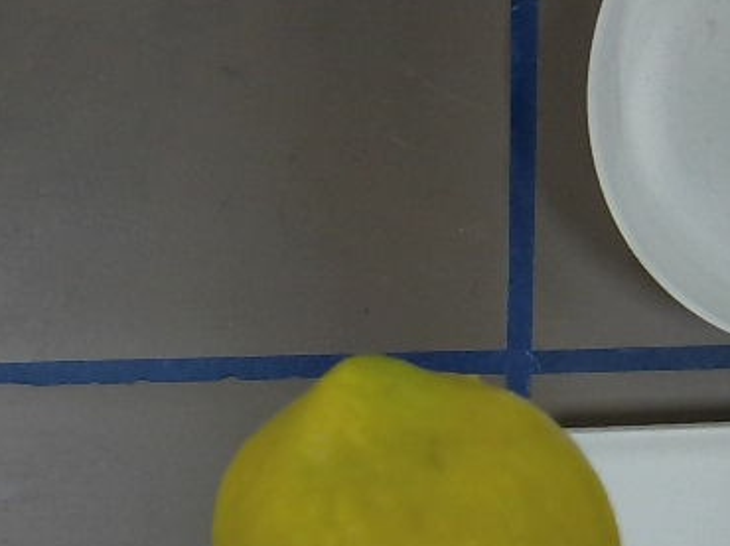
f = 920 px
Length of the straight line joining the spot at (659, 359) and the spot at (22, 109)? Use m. Approximately 0.265m
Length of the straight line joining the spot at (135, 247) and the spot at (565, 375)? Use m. Approximately 0.178m
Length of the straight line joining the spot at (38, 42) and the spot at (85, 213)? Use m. Approximately 0.064m
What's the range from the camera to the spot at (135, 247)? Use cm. Approximately 35.4cm
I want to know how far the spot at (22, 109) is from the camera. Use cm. Approximately 34.2cm
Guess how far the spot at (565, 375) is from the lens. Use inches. Approximately 14.6in
